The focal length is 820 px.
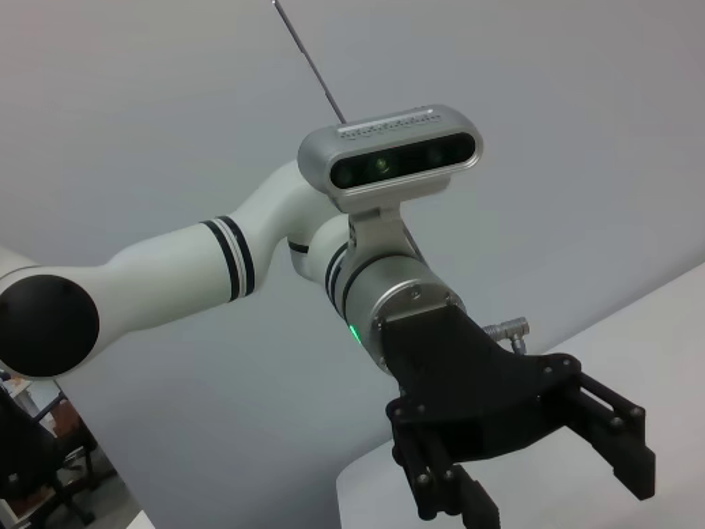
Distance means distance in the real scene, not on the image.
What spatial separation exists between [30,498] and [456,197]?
422.3 centimetres

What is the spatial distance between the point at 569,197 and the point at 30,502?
4.270 metres

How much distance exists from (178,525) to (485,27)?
24.46 inches

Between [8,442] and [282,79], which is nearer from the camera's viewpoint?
[282,79]

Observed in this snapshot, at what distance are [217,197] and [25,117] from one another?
7.87 inches

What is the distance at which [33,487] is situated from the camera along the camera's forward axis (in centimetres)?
427.0

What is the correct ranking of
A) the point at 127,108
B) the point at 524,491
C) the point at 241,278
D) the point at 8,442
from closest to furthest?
the point at 241,278
the point at 524,491
the point at 127,108
the point at 8,442

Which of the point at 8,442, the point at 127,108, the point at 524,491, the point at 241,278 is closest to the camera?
the point at 241,278

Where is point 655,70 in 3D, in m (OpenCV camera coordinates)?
(0.317, -0.204, 0.883)

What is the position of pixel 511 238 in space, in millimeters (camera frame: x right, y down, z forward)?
(170, -28, 888)

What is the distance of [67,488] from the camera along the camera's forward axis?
4521 millimetres

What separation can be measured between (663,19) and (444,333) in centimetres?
57.2

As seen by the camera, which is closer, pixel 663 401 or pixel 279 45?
pixel 663 401

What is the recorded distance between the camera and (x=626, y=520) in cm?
54.3

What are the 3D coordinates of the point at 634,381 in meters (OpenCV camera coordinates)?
(0.243, 0.101, 0.719)

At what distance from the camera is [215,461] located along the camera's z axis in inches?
34.91

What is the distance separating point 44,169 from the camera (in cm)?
81.8

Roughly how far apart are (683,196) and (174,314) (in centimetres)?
59.9

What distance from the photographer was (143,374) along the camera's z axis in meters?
0.864

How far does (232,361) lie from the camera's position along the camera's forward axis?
0.873 meters

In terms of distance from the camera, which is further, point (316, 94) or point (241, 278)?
point (316, 94)

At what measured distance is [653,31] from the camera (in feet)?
2.878

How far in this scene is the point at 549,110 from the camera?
875mm
